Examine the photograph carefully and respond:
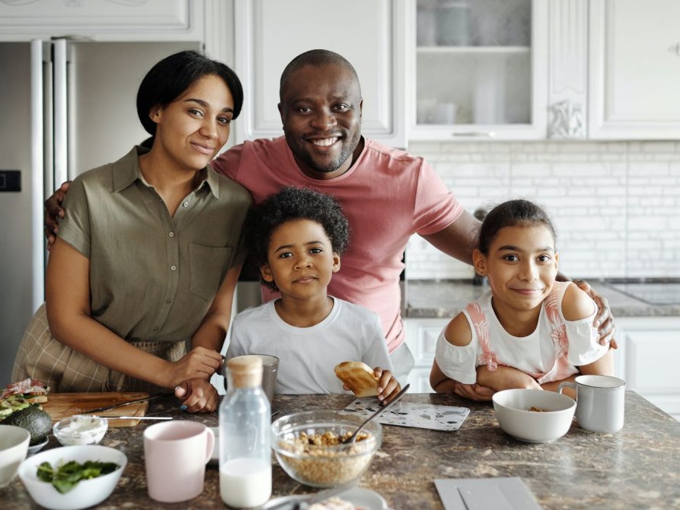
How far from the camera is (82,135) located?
2.60 meters

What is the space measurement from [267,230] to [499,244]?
23.5 inches

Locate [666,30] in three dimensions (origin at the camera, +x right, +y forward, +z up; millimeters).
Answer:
(1441, 2890, 990)

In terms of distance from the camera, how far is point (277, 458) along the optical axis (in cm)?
106

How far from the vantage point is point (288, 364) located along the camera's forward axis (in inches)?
65.5

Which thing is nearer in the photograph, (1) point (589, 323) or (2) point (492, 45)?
(1) point (589, 323)

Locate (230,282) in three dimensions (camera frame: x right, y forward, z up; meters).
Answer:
(-0.30, 1.75, -0.08)

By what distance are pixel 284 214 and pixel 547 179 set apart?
2054 millimetres

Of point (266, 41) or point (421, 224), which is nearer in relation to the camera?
point (421, 224)

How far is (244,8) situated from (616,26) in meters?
1.63

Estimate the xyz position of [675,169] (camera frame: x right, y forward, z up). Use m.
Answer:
(1.72, 3.34, 0.44)

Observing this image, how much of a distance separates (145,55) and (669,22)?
2.28 metres

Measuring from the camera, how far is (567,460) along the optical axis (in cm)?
110

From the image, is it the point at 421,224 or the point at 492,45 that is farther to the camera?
the point at 492,45

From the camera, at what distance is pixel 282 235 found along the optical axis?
1675 millimetres

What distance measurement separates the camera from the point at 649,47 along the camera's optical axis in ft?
9.50

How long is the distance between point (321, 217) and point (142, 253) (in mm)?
470

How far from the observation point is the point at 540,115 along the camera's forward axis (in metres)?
2.94

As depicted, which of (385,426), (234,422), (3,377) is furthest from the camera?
(3,377)

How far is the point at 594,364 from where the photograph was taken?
4.86 ft

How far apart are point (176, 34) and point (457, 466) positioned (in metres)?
2.29

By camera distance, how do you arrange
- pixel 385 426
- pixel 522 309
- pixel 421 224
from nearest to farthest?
pixel 385 426
pixel 522 309
pixel 421 224

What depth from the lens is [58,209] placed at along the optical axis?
1.61 m
